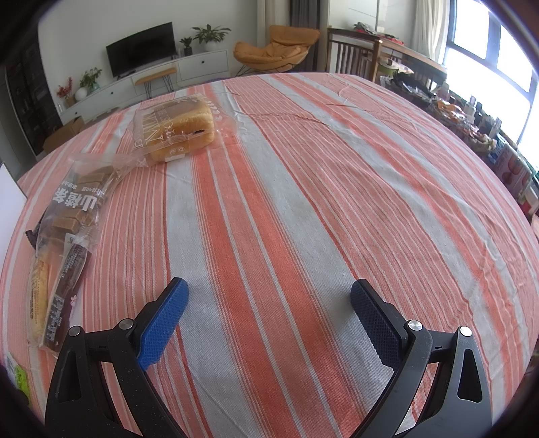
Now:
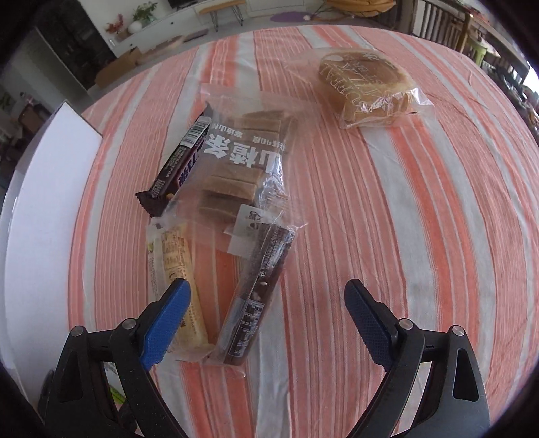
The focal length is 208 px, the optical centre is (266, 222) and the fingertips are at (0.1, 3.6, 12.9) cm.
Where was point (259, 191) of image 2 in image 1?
[76, 223]
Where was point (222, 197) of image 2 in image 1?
[60, 230]
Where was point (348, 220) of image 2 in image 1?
[130, 239]
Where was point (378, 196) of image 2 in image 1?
[159, 215]
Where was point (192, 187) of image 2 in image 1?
[47, 225]
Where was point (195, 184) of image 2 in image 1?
[49, 223]
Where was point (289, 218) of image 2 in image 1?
[94, 241]
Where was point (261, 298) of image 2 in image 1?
[62, 294]
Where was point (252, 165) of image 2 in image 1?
[75, 206]
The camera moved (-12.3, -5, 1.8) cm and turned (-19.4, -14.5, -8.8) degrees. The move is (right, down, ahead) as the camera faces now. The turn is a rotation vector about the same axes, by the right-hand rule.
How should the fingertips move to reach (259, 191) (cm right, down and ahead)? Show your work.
In image 1: (76, 223)
Lens distortion: too large to triangulate
Depth ≈ 13.4 cm
Right of the camera = (x − centre x) × depth / focal length = (259 − 266) × 13.4 / 208 = -0.5 cm
Down from the camera = (y − centre y) × depth / focal length = (191 − 222) × 13.4 / 208 = -2.0 cm
Offset = (right, down, depth) − fingertips = (-0.5, -2.0, 13.4) − (0.1, 3.6, 12.9) = (-0.6, -5.6, 0.5) cm
Is that point where the fingertips would close? no
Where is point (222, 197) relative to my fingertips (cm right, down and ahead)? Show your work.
In image 1: (60, 230)
Lens distortion: too large to triangulate
Depth ≈ 13.5 cm
Right of the camera = (x − centre x) × depth / focal length = (222 − 266) × 13.5 / 208 = -2.9 cm
Down from the camera = (y − centre y) × depth / focal length = (197 − 222) × 13.5 / 208 = -1.6 cm
Offset = (right, down, depth) − fingertips = (-2.9, -1.6, 13.5) − (0.1, 3.6, 12.9) = (-3.0, -5.2, 0.6) cm
Is that point where the fingertips would close? no
